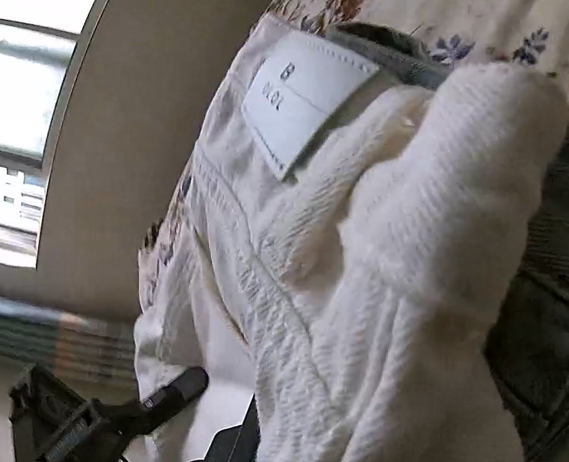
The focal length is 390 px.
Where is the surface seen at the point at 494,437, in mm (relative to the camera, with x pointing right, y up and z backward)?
(39, -38, -57)

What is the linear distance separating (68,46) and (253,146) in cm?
134.8

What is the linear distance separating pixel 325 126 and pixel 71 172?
132.7 cm

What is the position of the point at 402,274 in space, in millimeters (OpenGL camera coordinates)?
(19, -7, -60)

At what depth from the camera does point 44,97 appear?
1.15m

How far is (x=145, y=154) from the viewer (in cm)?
120.8

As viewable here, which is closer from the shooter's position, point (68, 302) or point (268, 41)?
point (268, 41)

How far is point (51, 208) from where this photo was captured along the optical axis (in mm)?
1228

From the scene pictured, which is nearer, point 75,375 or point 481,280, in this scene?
point 481,280

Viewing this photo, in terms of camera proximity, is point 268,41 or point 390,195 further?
point 268,41

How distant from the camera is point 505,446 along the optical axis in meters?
0.06

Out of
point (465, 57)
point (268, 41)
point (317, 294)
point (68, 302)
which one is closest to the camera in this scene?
point (317, 294)

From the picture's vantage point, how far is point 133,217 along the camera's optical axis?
132.0 centimetres

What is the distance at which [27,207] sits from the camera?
1.36 meters

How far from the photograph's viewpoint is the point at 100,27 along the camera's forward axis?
0.96 metres

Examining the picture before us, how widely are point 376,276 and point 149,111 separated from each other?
122.8cm

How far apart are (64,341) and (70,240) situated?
443 millimetres

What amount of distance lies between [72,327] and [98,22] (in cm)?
120.4

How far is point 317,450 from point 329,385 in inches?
0.49

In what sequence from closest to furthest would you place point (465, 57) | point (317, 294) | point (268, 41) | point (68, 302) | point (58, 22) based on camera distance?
1. point (317, 294)
2. point (268, 41)
3. point (465, 57)
4. point (58, 22)
5. point (68, 302)

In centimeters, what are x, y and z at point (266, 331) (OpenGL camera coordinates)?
(-0.4, -2.3, -8.8)

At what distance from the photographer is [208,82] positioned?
44.23 inches

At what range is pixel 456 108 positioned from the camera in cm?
6.2
